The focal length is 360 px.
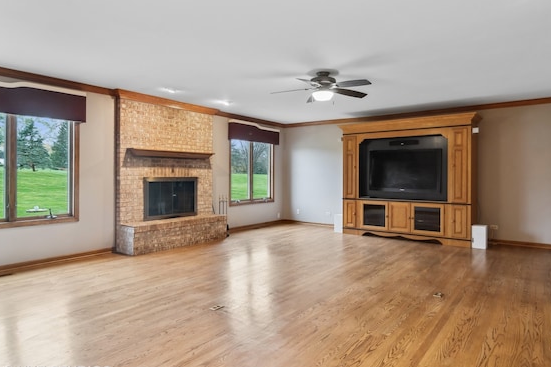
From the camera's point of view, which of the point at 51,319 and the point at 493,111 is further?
the point at 493,111

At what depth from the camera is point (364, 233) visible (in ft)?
24.9

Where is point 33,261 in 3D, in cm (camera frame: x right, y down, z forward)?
(-328, 106, 507)

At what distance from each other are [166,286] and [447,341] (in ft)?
9.49

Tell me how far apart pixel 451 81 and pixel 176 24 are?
386cm

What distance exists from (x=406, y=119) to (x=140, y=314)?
5734 millimetres

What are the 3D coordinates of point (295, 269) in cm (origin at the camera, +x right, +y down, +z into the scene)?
(27, 114, 484)

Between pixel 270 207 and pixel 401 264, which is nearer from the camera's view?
pixel 401 264

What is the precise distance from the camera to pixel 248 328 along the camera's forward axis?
9.83ft

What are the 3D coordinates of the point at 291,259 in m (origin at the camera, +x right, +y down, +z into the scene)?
(0.24, 1.13, 5.42)

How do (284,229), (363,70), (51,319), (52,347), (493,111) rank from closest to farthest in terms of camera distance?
(52,347) → (51,319) → (363,70) → (493,111) → (284,229)

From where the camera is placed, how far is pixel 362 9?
2905mm

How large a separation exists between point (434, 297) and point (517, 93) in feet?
13.3

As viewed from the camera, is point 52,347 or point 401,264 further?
point 401,264

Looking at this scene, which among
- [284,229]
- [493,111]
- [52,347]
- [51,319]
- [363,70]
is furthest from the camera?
[284,229]

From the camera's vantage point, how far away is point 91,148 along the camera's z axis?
18.7 feet

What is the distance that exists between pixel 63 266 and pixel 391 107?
6142 millimetres

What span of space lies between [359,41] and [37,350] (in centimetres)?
375

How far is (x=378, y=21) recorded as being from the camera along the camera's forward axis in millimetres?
3128

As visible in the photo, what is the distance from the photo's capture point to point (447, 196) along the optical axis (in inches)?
258

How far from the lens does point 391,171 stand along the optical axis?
24.2 ft

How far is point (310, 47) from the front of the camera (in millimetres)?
3774

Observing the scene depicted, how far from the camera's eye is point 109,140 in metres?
5.92
